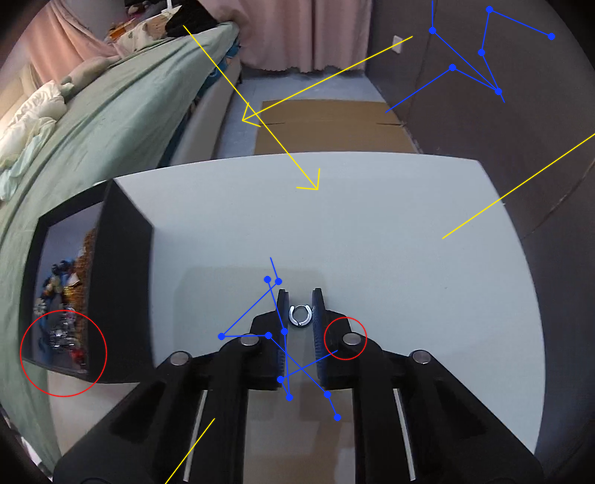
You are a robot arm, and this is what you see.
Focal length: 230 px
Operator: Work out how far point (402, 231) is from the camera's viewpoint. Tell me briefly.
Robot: Looks like 5.8 inches.
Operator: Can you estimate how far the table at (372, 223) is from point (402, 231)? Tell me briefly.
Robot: About 0.9 inches apart.
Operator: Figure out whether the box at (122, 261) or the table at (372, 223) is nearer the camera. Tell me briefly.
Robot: The box.
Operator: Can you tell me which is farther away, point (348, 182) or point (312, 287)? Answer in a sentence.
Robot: Point (348, 182), it's more distant.
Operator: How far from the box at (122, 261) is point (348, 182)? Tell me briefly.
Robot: About 6.4 inches, straight-line.
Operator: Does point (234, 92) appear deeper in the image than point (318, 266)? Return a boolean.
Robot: True
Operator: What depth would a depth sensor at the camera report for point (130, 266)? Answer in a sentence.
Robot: I'd say 4.3 inches.
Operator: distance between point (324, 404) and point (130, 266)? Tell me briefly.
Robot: Roughly 5.3 inches in a straight line.
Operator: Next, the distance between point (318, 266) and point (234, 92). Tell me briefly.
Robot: 55.4 inches or so.
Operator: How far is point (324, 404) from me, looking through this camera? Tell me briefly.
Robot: Looks like 3.8 inches.
